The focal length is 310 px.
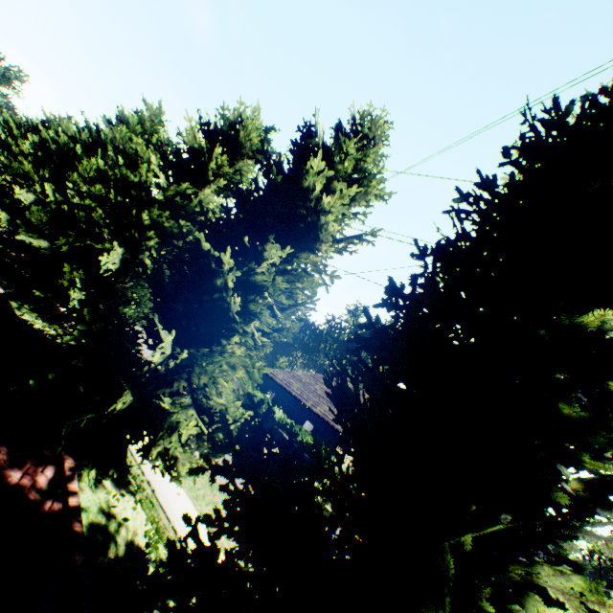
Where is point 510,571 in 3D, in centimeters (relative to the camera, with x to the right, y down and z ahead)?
(193, 251, 291)

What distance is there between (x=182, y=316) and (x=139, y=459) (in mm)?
4650

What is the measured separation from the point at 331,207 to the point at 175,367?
15.2ft

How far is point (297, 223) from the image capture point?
7301mm

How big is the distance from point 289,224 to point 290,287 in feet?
5.05

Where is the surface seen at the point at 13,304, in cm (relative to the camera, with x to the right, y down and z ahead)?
(-755, -6, 791)

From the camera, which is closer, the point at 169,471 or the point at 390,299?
the point at 390,299

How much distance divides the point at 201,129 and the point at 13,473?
408 inches

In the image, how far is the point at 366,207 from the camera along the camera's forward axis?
30.5 ft

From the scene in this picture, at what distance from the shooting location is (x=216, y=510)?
10.9 feet

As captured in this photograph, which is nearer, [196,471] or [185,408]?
[196,471]

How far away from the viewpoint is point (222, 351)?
21.6ft

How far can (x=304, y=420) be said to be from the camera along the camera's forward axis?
86.4ft

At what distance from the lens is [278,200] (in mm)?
6969

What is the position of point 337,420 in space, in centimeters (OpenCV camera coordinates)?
(42, 156, 417)

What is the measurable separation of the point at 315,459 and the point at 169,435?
3815 mm

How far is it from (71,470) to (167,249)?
7459 millimetres

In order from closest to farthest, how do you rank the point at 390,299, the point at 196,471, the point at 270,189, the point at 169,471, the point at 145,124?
the point at 196,471
the point at 390,299
the point at 169,471
the point at 270,189
the point at 145,124

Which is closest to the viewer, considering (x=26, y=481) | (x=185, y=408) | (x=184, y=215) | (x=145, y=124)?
(x=26, y=481)

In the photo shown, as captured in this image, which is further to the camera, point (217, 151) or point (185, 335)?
point (217, 151)

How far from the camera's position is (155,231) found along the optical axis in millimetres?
10484

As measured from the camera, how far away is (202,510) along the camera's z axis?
820cm

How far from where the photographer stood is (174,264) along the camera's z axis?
21.3 feet
